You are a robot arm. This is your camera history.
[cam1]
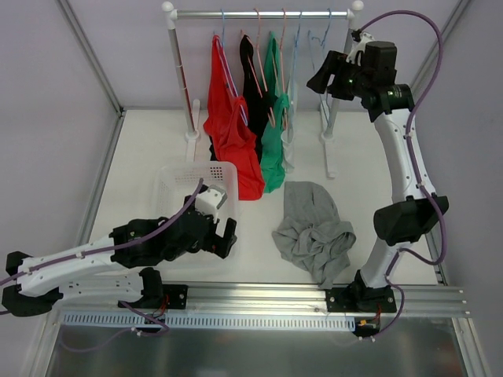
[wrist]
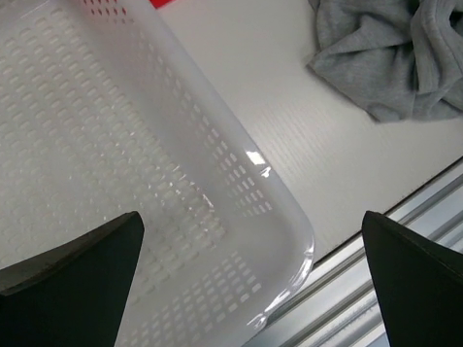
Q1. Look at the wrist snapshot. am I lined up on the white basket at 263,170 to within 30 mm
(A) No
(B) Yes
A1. A

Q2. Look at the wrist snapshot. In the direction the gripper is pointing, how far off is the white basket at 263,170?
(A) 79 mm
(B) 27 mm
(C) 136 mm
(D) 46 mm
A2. A

